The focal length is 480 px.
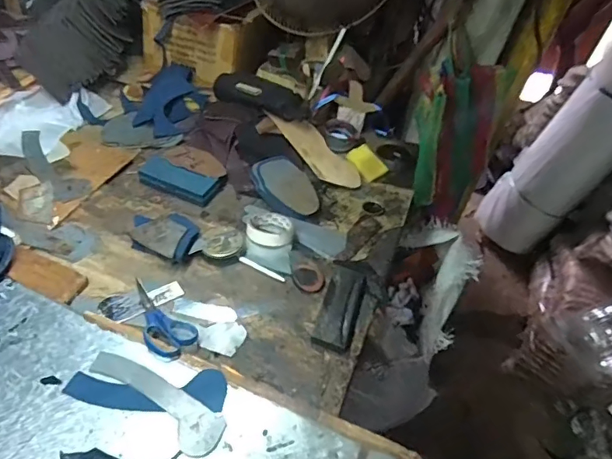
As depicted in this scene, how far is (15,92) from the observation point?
101.2 cm

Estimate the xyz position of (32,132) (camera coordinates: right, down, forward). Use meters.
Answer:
(-0.591, -0.209, 1.001)

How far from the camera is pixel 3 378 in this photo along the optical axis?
1.983ft

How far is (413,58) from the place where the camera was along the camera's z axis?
1052 mm

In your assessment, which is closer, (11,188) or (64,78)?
(11,188)

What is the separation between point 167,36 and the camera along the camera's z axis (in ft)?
3.639

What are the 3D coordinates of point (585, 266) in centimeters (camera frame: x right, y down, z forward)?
(98.6, 13.1, 177.3)

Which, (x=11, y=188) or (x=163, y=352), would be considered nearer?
(x=163, y=352)

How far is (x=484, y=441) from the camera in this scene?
1.614 m

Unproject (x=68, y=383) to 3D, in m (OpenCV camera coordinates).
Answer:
(-0.311, 0.201, 0.609)

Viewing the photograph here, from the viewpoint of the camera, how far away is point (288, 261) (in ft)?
2.707

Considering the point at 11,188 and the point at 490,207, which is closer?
the point at 11,188

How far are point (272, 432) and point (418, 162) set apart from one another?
0.643 meters

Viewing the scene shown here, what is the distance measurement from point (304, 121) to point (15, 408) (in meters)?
0.772

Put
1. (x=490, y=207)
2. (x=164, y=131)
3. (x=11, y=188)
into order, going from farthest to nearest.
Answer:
1. (x=490, y=207)
2. (x=164, y=131)
3. (x=11, y=188)

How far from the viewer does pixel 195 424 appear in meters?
0.580

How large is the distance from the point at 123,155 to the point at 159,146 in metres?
0.090

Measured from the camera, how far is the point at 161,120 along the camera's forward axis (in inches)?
41.11

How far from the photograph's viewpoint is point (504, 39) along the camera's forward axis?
1.024 m

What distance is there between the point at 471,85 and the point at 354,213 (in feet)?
1.207

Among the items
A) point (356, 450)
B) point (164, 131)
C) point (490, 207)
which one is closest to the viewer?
point (356, 450)

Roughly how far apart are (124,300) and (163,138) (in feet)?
1.473

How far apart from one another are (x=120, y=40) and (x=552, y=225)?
178.4 centimetres
